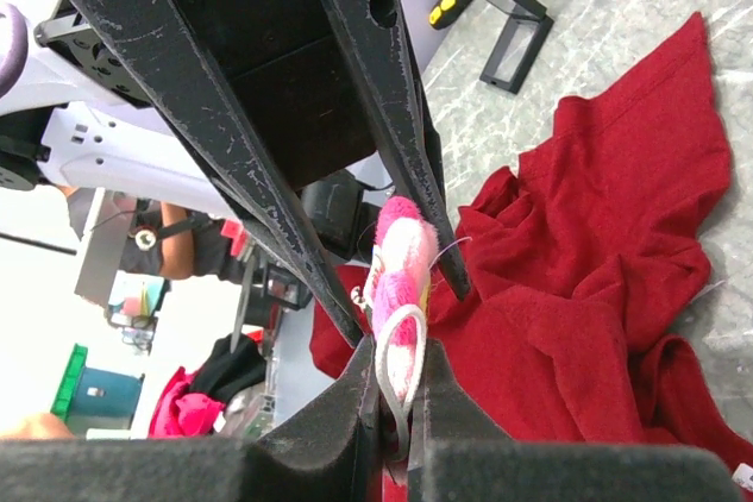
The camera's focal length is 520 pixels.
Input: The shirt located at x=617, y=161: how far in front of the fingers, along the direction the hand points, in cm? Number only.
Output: 19.4
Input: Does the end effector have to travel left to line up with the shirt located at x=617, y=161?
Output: No.
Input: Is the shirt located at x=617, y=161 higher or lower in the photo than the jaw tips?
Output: Higher.
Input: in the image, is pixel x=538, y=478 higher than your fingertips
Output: No.
